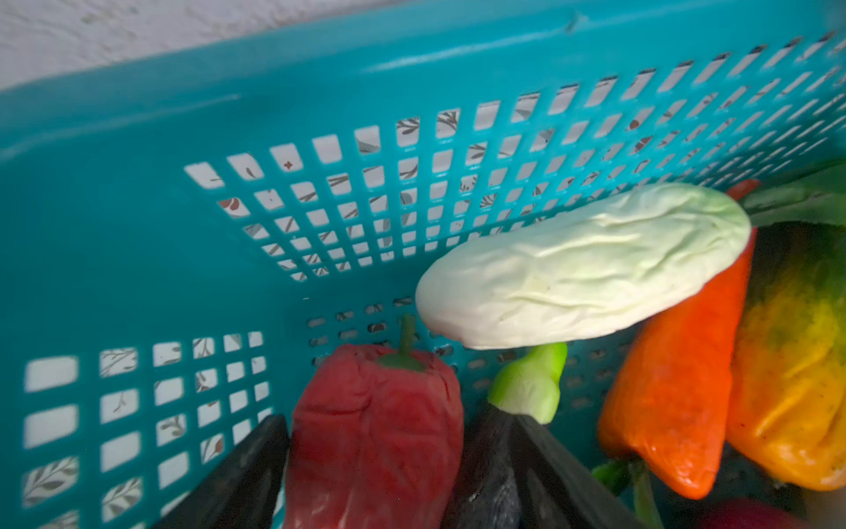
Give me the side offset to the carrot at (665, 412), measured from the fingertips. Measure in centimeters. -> 10.4 centimeters to the right.
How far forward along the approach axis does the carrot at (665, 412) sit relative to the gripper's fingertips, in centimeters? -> 1.4 centimeters.
